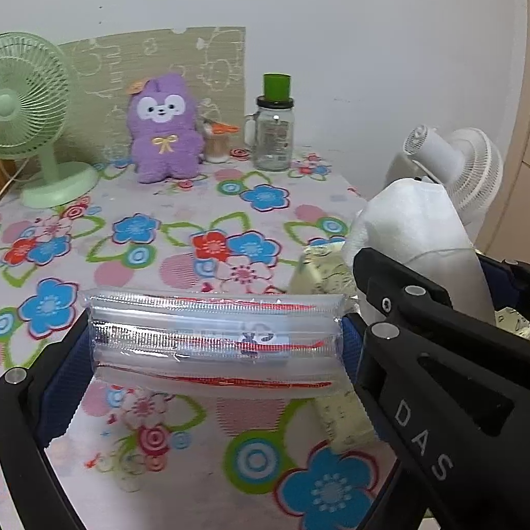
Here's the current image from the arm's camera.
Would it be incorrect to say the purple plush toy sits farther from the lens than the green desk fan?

no

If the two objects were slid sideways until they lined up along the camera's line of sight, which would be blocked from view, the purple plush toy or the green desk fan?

the purple plush toy

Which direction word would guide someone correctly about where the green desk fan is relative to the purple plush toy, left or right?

left

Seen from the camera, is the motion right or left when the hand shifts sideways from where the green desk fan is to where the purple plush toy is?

right

